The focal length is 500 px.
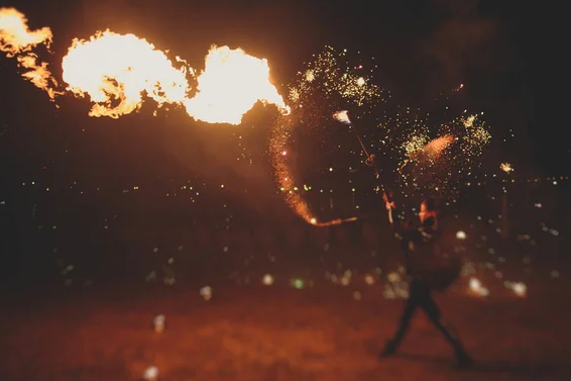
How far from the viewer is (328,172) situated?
13.0 m

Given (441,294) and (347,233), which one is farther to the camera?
(347,233)

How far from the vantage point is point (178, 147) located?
1379cm

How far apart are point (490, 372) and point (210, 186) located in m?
9.77

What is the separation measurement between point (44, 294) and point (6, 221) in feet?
19.3

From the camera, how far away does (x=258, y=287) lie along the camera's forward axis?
324 inches

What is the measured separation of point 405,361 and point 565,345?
172cm

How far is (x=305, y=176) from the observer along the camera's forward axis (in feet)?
42.7

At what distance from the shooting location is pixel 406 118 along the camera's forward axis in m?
13.4

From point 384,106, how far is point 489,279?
6.19 m

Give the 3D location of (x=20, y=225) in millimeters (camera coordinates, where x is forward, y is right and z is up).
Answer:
(12813, -6846, -912)

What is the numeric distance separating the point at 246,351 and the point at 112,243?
28.8 feet

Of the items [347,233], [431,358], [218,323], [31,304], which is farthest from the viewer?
[347,233]

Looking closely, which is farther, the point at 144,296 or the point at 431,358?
the point at 144,296

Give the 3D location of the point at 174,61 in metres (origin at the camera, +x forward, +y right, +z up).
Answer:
(9.74, -2.19, 2.53)

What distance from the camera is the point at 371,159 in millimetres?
6590

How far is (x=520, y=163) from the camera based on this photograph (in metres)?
16.9

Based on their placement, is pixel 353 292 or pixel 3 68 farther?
pixel 3 68

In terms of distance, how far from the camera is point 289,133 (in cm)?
1289

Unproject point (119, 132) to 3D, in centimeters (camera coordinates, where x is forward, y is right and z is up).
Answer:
(1334, -446, 155)

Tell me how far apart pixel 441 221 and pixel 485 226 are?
1.04 metres

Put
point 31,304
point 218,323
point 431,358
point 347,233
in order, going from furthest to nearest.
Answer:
point 347,233 → point 31,304 → point 218,323 → point 431,358

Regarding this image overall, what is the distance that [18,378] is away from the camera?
4748 mm
